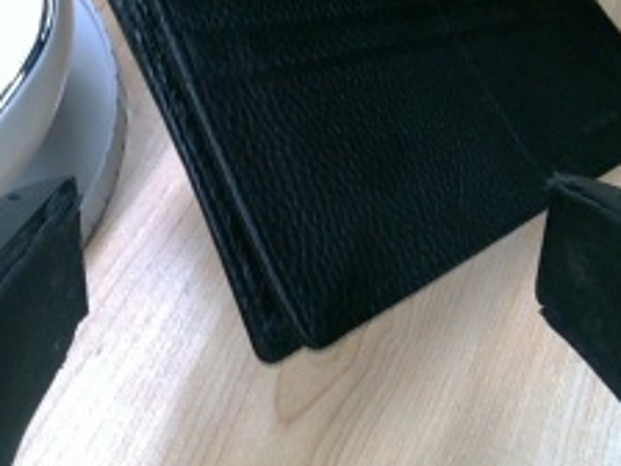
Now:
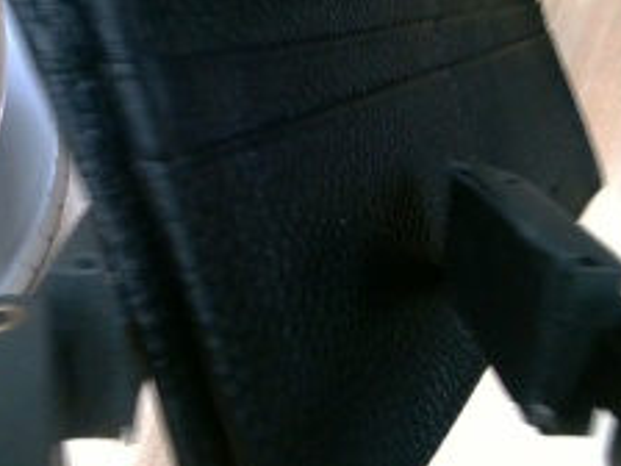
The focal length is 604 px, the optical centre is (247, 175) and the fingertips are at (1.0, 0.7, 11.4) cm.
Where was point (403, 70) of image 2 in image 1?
[405, 38]
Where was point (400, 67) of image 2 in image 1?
[402, 36]
